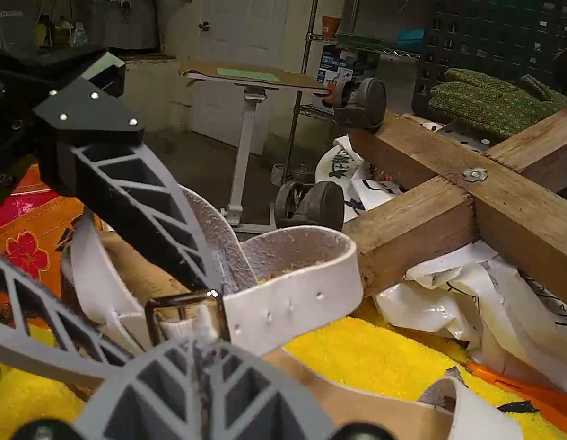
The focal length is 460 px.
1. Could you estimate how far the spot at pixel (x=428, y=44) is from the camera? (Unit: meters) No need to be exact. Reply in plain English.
Around 0.68m.
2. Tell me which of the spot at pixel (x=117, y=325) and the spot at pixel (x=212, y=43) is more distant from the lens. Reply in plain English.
It's the spot at pixel (x=212, y=43).
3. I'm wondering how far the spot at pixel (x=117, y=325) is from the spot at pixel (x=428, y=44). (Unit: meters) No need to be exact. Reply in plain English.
Best guess: 0.66m.
